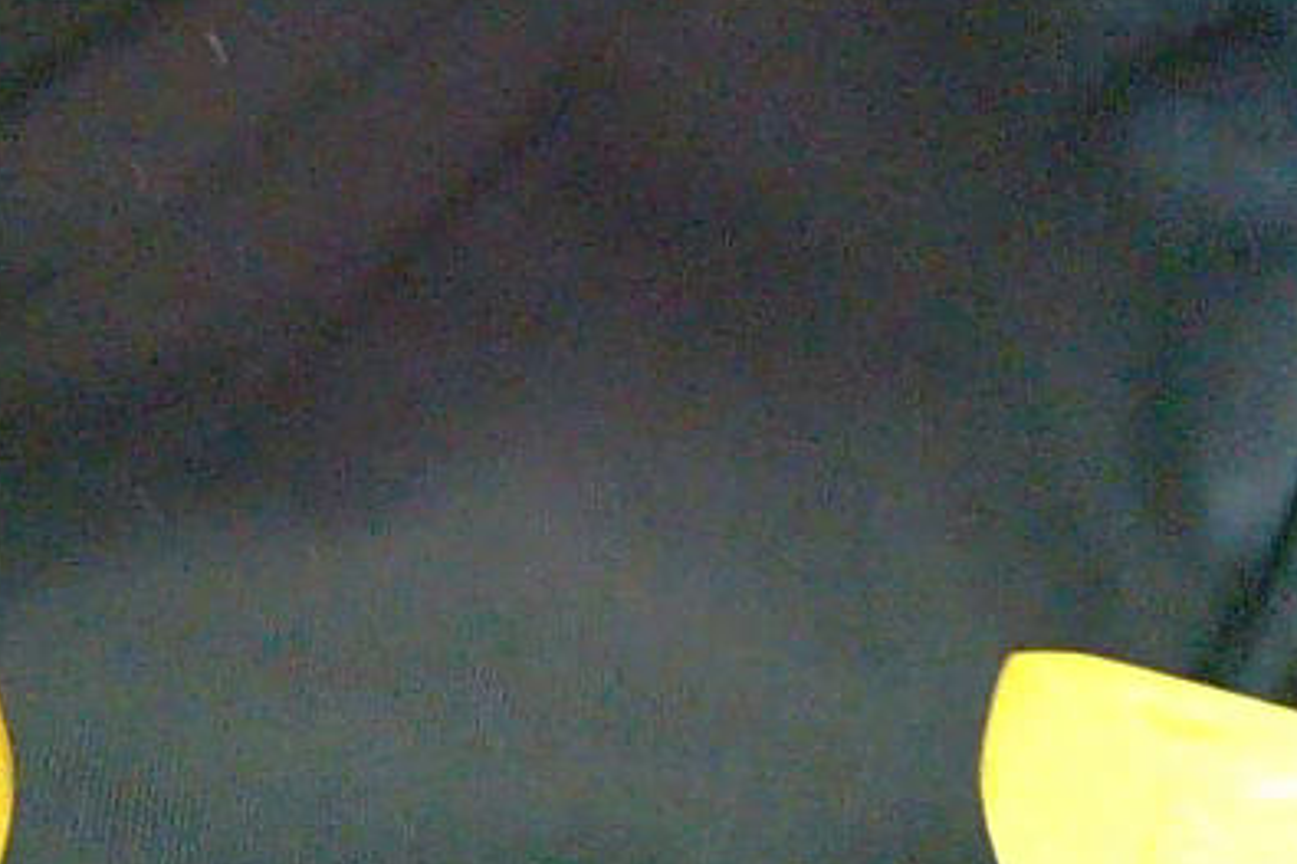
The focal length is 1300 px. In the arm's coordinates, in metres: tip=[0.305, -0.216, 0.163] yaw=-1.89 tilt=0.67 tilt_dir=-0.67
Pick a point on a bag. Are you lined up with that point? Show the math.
Bag: at (461, 139)
Going straight down, the gripper lands at: (320, 598)
Gap right in the image ≈ 0.020 m
Gap up in the image ≈ 0.069 m
Image right, in the arm's axes = (cos(yaw), sin(yaw)) = (cos(-1.89), sin(-1.89)) = (-0.314, -0.949)
Image up, in the arm's axes = (-sin(yaw), cos(yaw)) = (0.949, -0.314)
Move = gap right × image right + gap up × image up = 0.020 × (-0.314, -0.949) + 0.069 × (0.949, -0.314) = (0.059, -0.041) m
New position = tip + move = (0.305, -0.216) + (0.059, -0.041) = (0.364, -0.257) m
Distance to move = √(0.059² + (-0.041)²) = 0.072 m
Lined up (within 0.02 m)? 0.072 ≥ 0.02, so no
